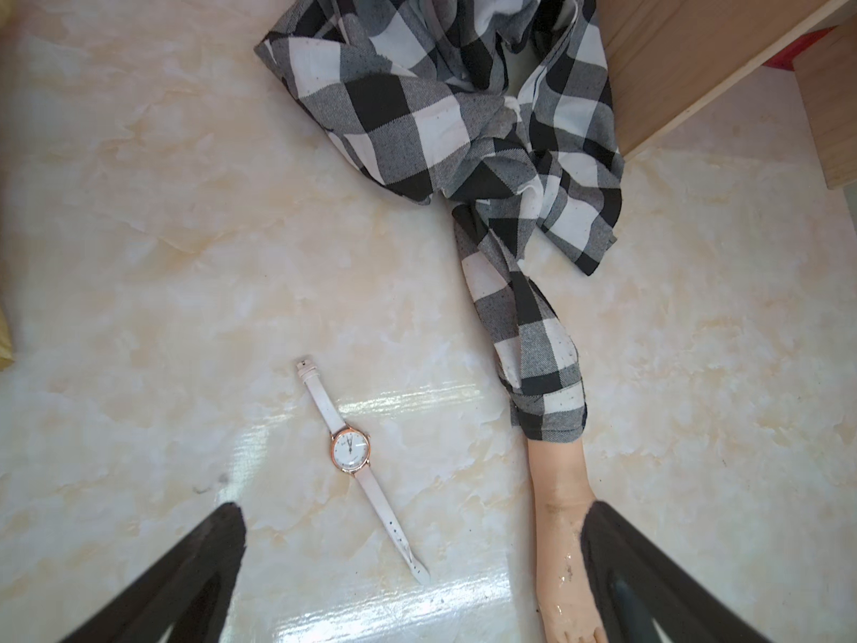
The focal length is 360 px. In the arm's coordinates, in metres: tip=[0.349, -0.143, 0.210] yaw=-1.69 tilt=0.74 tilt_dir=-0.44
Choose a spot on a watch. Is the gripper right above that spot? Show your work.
Watch: at (350, 443)
Going straight down, the gripper lands at: (352, 444)
Error right in the image ≈ -0.002 m
Error up in the image ≈ 0.001 m
Image right, in the arm's axes = (cos(yaw), sin(yaw)) = (cos(-1.69), sin(-1.69)) = (-0.119, -0.993)
Image up, in the arm's axes = (-sin(yaw), cos(yaw)) = (0.993, -0.119)
Move = error right * image right + error up * image up = -0.002 * (-0.119, -0.993) + 0.001 * (0.993, -0.119) = (0.001, 0.002) m
Target = tip + move = (0.349, -0.143) + (0.001, 0.002) = (0.350, -0.141) m
Length of the move = sqrt(0.001^2 + 0.002^2) = 0.002 m
Lined up (within 0.02 m)? 0.002 < 0.02, so yes
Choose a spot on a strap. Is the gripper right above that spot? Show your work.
Strap: at (364, 474)
Going straight down, the gripper lands at: (352, 444)
Error right in the image ≈ 0.010 m
Error up in the image ≈ -0.021 m
Image right, in the arm's axes = (cos(yaw), sin(yaw)) = (cos(-1.69), sin(-1.69)) = (-0.119, -0.993)
Image up, in the arm's axes = (-sin(yaw), cos(yaw)) = (0.993, -0.119)
Move = error right * image right + error up * image up = 0.010 * (-0.119, -0.993) + (-0.021) * (0.993, -0.119) = (-0.022, -0.007) m
Target = tip + move = (0.349, -0.143) + (-0.022, -0.007) = (0.327, -0.150) m
Length of the move = sqrt((-0.022)^2 + (-0.007)^2) = 0.023 m
Lined up (within 0.02 m)? 0.023 >= 0.02, so no
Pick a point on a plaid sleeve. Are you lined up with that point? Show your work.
Plaid sleeve: at (392, 70)
Going straight down, the gripper lands at: (352, 444)
Error right in the image ≈ 0.016 m
Error up in the image ≈ 0.257 m
Image right, in the arm's axes = (cos(yaw), sin(yaw)) = (cos(-1.69), sin(-1.69)) = (-0.119, -0.993)
Image up, in the arm's axes = (-sin(yaw), cos(yaw)) = (0.993, -0.119)
Move = error right * image right + error up * image up = 0.016 * (-0.119, -0.993) + 0.257 * (0.993, -0.119) = (0.253, -0.046) m
Target = tip + move = (0.349, -0.143) + (0.253, -0.046) = (0.602, -0.189) m
Length of the move = sqrt(0.253^2 + (-0.046)^2) = 0.257 m
Lined up (within 0.02 m)? 0.257 >= 0.02, so no
